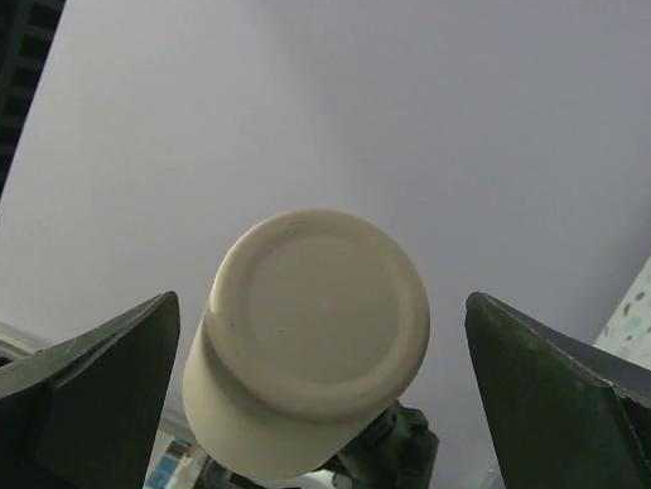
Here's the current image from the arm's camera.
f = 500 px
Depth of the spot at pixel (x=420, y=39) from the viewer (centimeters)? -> 68.3 centimeters
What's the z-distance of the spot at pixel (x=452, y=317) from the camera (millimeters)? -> 765 millimeters
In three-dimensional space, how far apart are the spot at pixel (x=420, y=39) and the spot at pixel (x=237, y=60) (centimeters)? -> 26.1 centimeters
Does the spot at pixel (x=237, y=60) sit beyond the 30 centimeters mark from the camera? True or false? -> true
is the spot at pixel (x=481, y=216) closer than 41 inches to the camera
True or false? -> true
